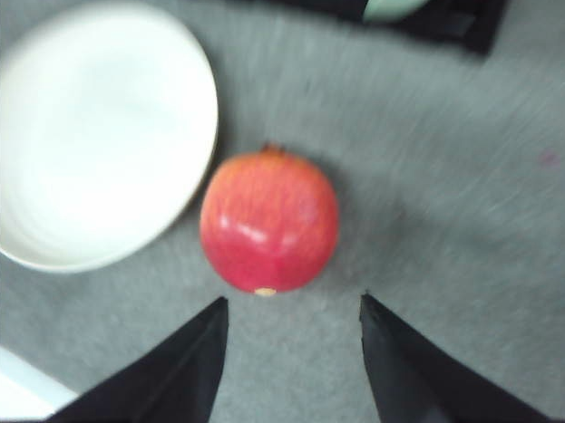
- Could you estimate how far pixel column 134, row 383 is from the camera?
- ~8 centimeters
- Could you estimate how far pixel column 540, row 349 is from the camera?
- ~22 centimeters
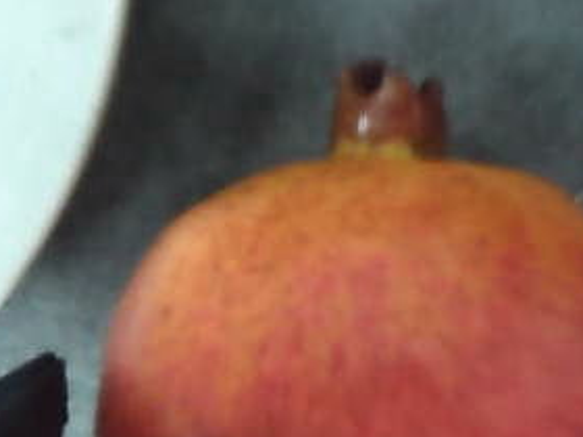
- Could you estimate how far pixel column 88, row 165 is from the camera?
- ~17 centimeters
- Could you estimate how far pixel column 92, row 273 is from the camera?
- ~18 centimeters
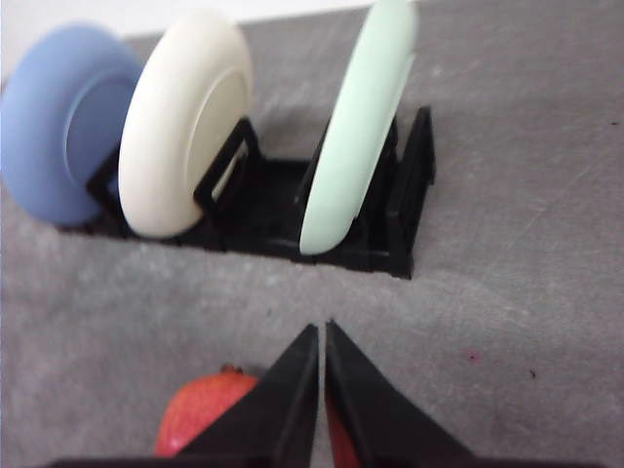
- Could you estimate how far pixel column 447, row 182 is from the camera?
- ~40 centimeters
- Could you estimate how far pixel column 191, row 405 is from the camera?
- ~25 centimeters
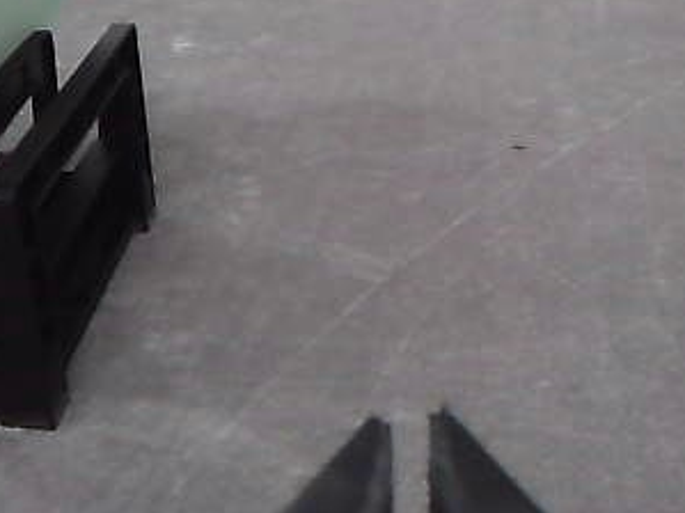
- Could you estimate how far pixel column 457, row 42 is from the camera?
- ~55 centimeters
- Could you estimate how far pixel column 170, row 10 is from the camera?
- ~58 centimeters
